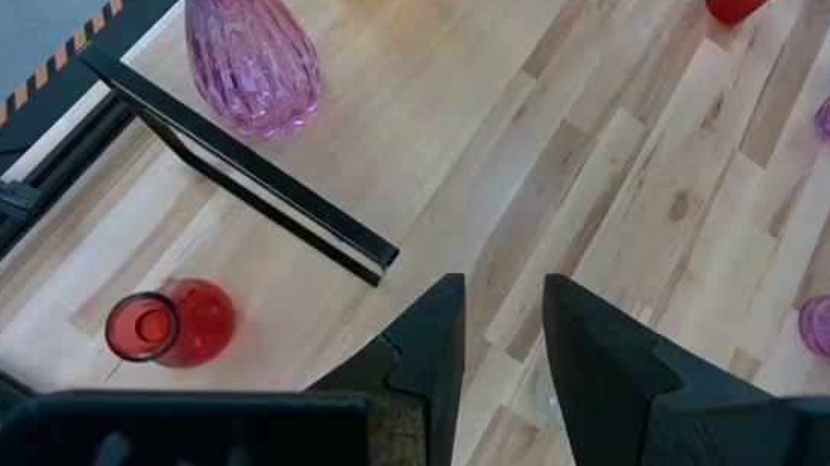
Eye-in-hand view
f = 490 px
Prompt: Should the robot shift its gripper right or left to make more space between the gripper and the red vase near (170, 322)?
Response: right

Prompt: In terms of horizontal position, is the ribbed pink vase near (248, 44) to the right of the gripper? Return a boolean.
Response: false

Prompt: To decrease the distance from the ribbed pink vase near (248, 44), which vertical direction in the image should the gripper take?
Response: up

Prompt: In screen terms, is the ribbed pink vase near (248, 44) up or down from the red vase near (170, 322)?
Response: up

